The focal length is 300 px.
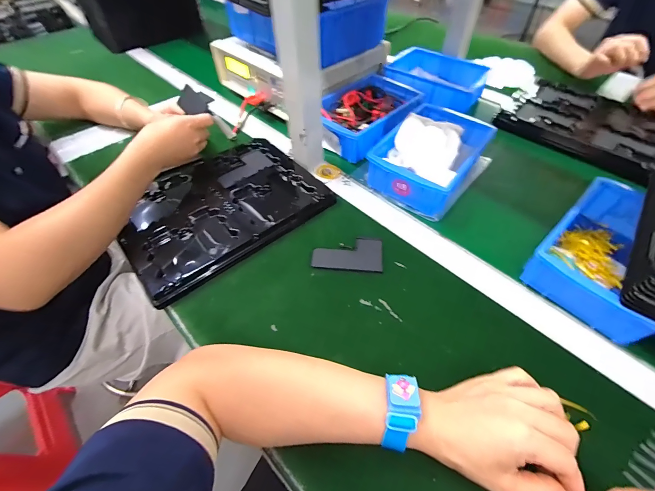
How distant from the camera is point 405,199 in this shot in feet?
1.551

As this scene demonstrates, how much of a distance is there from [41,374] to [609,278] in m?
0.925

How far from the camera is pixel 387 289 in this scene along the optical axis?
0.392m

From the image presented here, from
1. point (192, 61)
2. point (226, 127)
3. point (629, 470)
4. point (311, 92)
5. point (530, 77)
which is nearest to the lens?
point (629, 470)

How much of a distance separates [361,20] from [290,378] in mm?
602

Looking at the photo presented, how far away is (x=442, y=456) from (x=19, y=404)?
139.5 centimetres

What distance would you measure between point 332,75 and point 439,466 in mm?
597

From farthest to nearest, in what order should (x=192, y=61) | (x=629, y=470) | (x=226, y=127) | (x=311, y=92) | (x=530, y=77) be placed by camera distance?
1. (x=192, y=61)
2. (x=530, y=77)
3. (x=226, y=127)
4. (x=311, y=92)
5. (x=629, y=470)

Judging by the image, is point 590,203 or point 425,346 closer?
point 425,346

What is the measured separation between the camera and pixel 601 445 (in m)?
0.285

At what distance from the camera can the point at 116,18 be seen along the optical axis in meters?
0.751

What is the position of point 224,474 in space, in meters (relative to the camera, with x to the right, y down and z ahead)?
(-0.159, 0.355, 0.470)

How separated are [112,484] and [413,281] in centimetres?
33.9

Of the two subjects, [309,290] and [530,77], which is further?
[530,77]

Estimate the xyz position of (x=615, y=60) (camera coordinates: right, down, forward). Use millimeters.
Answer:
(562, -360, 591)

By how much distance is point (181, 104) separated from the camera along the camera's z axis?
0.471 metres

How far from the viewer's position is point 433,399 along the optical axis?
27.3cm

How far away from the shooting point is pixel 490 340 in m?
0.344

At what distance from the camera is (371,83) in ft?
1.989

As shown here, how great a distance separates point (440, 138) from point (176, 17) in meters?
0.923

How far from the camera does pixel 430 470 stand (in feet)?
0.905

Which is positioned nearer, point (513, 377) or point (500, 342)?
point (513, 377)

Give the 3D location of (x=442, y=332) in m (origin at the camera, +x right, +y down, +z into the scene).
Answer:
(0.133, 0.101, 0.351)
